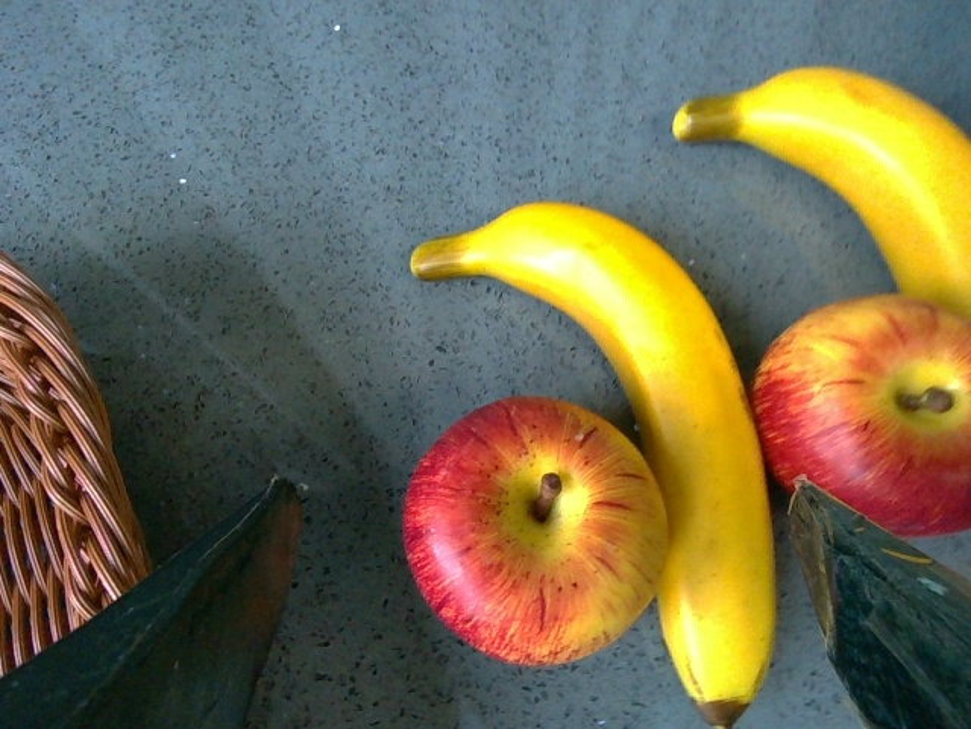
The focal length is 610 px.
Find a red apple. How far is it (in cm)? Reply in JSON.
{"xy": [537, 517], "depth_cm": 16.2}
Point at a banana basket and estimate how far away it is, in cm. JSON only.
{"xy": [72, 539], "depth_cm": 14.1}
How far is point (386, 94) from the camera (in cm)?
28.6
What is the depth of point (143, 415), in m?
0.23
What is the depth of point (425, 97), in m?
0.28
